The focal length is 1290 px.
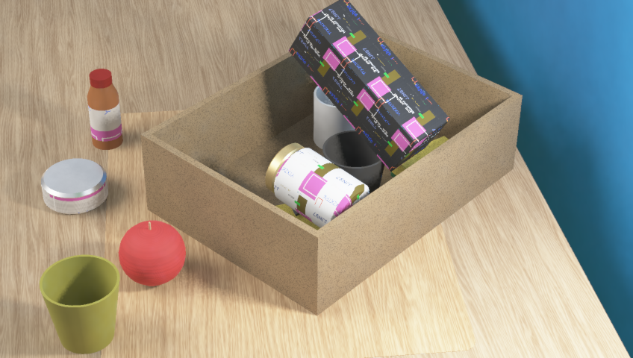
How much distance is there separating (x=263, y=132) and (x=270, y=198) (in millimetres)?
128

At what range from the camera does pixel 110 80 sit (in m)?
1.738

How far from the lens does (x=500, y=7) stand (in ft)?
6.841

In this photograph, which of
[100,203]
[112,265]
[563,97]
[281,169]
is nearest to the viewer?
[112,265]

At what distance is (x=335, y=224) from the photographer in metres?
1.470

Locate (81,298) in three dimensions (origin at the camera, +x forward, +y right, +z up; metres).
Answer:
(1.502, -0.274, -0.140)

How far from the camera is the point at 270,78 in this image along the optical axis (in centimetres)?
175.1

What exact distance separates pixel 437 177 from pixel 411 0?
2.000 feet

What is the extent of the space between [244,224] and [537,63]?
2.031ft

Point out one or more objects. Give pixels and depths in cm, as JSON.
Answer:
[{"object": "jar", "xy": [313, 184], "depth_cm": 154.1}, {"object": "bottle", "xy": [104, 111], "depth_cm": 175.1}]

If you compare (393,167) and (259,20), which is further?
(259,20)

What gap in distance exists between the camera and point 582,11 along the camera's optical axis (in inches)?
68.24

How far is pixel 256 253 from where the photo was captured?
155.2cm

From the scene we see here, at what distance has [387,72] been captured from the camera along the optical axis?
62.97 inches

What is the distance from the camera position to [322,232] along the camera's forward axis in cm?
145.8

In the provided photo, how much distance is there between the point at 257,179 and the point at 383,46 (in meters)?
0.261

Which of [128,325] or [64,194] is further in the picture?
[64,194]

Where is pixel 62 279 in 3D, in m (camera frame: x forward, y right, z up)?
(1.478, -0.292, -0.115)
